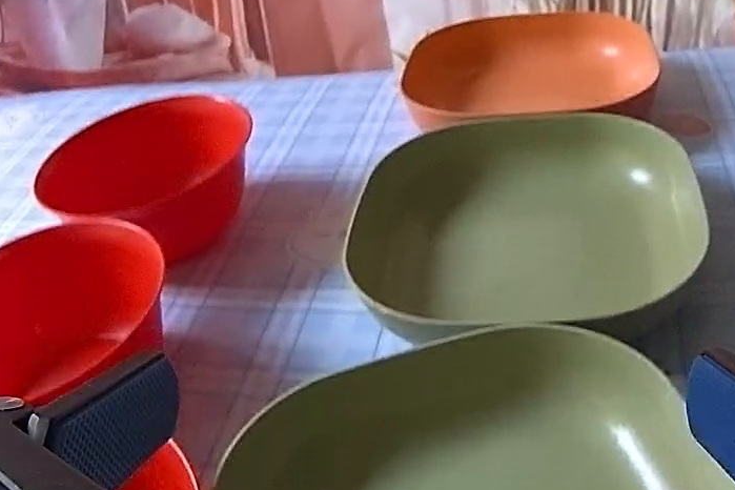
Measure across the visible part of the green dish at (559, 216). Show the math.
Physical span ≈ 15.0 cm
Edges: (348, 232), (706, 221)
Span in the image = √((706 - 348)² + (232 - 221)²) = 358 px
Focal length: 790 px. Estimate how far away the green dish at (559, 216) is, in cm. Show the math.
Depth = focal length · physical span / span in the image = 790 · 15.0 / 358 = 33.1 cm
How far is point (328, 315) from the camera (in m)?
0.334
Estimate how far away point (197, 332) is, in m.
0.333
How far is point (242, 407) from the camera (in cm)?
29.3
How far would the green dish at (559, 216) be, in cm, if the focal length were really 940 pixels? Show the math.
Depth = focal length · physical span / span in the image = 940 · 15.0 / 358 = 39.4 cm
